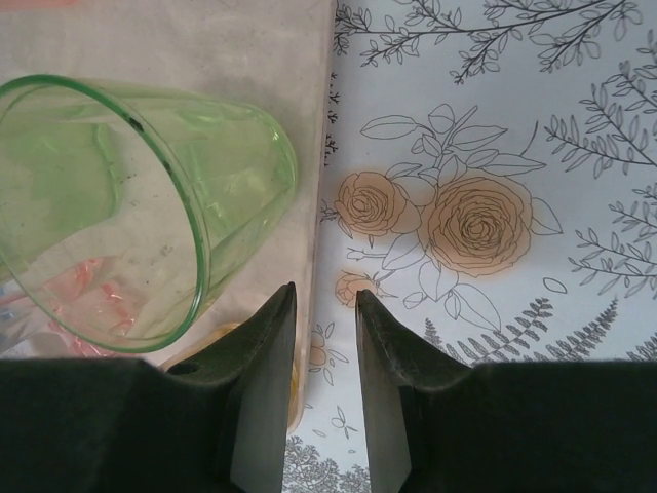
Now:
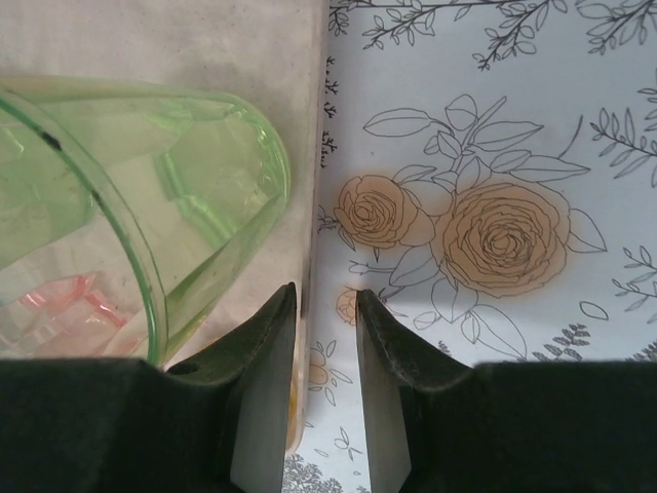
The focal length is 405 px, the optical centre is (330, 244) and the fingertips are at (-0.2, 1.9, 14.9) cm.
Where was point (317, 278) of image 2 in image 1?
[318, 264]
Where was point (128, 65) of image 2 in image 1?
[158, 78]
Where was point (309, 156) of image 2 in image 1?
[315, 155]
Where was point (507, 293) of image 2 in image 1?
[483, 272]
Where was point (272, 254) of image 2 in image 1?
[279, 243]
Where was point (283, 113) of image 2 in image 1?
[293, 119]
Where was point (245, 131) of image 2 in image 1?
[261, 132]
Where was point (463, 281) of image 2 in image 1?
[445, 263]
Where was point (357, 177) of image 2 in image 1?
[355, 173]
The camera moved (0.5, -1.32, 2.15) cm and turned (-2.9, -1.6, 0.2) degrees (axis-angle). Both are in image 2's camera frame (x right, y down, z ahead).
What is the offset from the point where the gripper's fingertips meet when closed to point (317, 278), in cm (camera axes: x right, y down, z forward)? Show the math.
In image 1: (318, 264)
Lens distortion: small
Without the rotation = (318, 264) rotated by (2.9, 1.6, -0.2) degrees = (329, 244)
Shift in y = 244 − 278 = -34 px
Pixels from centre = 244 − 244 = 0 px
Depth = (focal length × move down − pixels from centre × move ahead) ÷ shift = (405 × (-1.32) − 0 × 2.15) ÷ (-34) = (-534.6 − 0) ÷ (-34) = -534.6 ÷ (-34) = 15.7 cm
Right of the camera = (x − centre x) × depth ÷ focal length = (317 − 330) × 15.7 ÷ 405 = -0.5 cm
Down from the camera = (y − centre y) × depth ÷ focal length = (278 − 244) × 15.7 ÷ 405 = 1.3 cm
Offset = (right, down, depth) − fingertips = (-0.5, 1.3, 15.7) − (-0.2, 1.9, 14.9) = (-0.3, -0.6, 0.8) cm
Between the fingers? maybe
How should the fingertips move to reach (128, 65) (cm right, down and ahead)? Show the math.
In image 1: (158, 78)
Lens distortion: small
Without the rotation = (158, 78) rotated by (2.9, 1.6, -0.2) degrees = (167, 56)
Shift in x = 167 − 128 = 39 px
Pixels from centre = 167 − 330 = -163 px
Depth = (focal length × move right − pixels from centre × move ahead) ÷ shift = (405 × 0.5 − (-163) × 2.15) ÷ 39 = (202.5 − (-350.45)) ÷ 39 = 552.95 ÷ 39 = 14.2 cm
Right of the camera ≈ -7.2 cm
Down from the camera ≈ -6.4 cm
Offset = (right, down, depth) − fingertips = (-7.2, -6.4, 14.2) − (-0.2, 1.9, 14.9) = (-7.0, -8.3, -0.7) cm
Between the fingers? no
